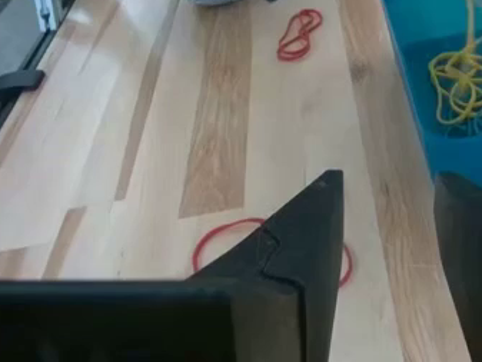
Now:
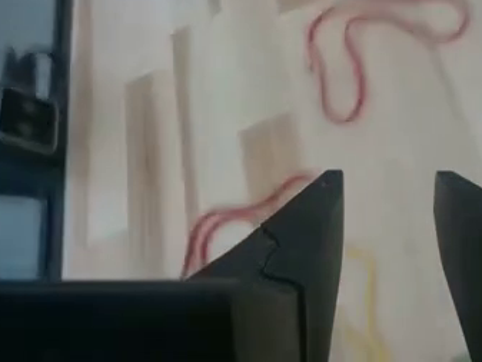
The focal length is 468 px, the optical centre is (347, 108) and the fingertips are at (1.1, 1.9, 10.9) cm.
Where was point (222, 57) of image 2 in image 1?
[104, 251]
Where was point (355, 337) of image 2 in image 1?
out of view
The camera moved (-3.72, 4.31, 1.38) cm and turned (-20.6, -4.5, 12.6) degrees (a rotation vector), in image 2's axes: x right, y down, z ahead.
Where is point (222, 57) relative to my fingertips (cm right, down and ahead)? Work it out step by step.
In image 1: (104, 251)
Lens distortion: small
With the camera's turn undone = (104, 251) rotated by (20.6, 4.5, -12.6) degrees = (177, 119)
Parallax in y = 119 - 57 = 62 px
Pixels from centre = 119 - 108 = 11 px
Depth = (focal length · move down - pixels from centre · move ahead) / parallax = (468 · 4.31 - 11 · 1.38) / 62 = (2017.08 - 15.18) / 62 = 2001.9 / 62 = 32.3 cm
Right of the camera = (x - centre x) · depth / focal length = (222 - 347) · 32.3 / 468 = -8.6 cm
Down from the camera = (y - centre y) · depth / focal length = (57 - 108) · 32.3 / 468 = -3.5 cm
From the fingertips = (right, down, depth) - fingertips = (-8.6, -3.5, 32.3) - (1.1, 1.9, 10.9) = (-9.7, -5.4, 21.4) cm
Between the fingers? no
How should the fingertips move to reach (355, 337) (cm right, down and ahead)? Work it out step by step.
In image 1: out of view, so can't triangulate
Depth ≈ 23.1 cm
Right of the camera = (x - centre x) · depth / focal length = (355 - 347) · 23.1 / 468 = 0.4 cm
Down from the camera = (y - centre y) · depth / focal length = (337 - 108) · 23.1 / 468 = 11.3 cm
From the fingertips = (right, down, depth) - fingertips = (0.4, 11.3, 23.1) - (1.1, 1.9, 10.9) = (-0.7, 9.4, 12.2) cm
Between the fingers? no
